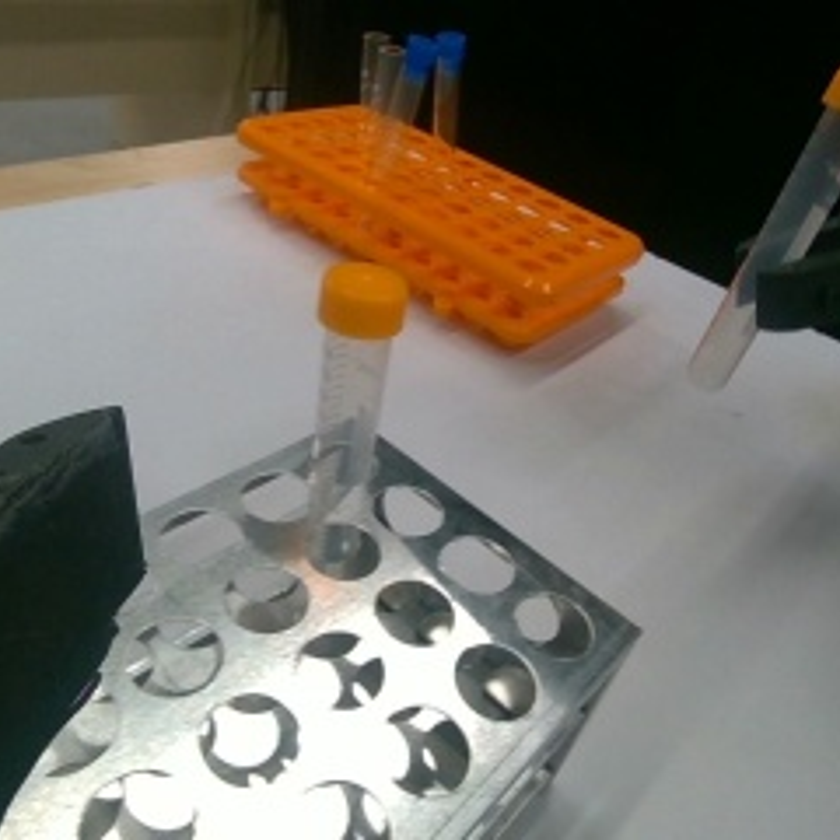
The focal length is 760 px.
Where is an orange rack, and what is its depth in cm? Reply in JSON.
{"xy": [516, 260], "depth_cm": 40.0}
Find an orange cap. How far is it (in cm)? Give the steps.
Pixel: (365, 292)
Edge pixels: (320, 301), (407, 301)
Apparent span = 407 - 320 = 87 px
True span ≈ 2.0 cm
Distance from the camera = focal length × true span / apparent span = 760 × 2.0 / 87 = 17.5 cm
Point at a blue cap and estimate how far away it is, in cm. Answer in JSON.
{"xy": [421, 50], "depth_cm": 39.4}
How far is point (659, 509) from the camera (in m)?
0.34
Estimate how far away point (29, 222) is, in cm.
42.1
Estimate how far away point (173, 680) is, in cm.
14.8
